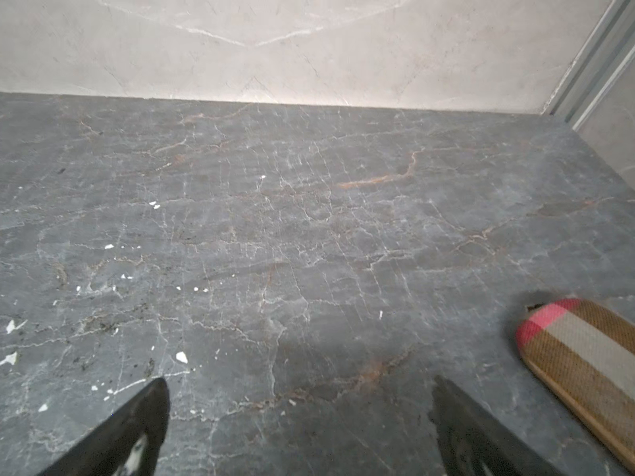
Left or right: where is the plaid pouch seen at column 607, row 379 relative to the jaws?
Right

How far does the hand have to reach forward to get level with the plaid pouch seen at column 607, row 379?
1.2 in

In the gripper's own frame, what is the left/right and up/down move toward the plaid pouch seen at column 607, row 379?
5.9 in right, 1.2 in down

